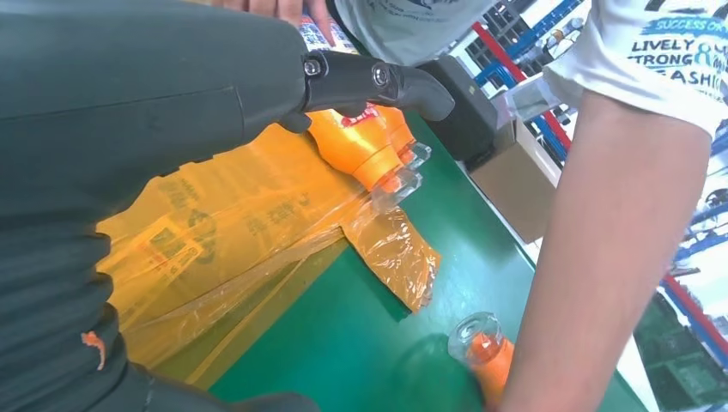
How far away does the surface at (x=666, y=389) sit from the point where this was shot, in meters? around 2.189 m
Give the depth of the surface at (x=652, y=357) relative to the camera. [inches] around 86.0 in
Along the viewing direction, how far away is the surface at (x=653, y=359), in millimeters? around 2183 mm
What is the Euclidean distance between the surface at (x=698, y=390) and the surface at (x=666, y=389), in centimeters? around 15.4 cm
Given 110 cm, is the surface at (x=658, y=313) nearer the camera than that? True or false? false
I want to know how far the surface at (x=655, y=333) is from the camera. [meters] around 2.164 m
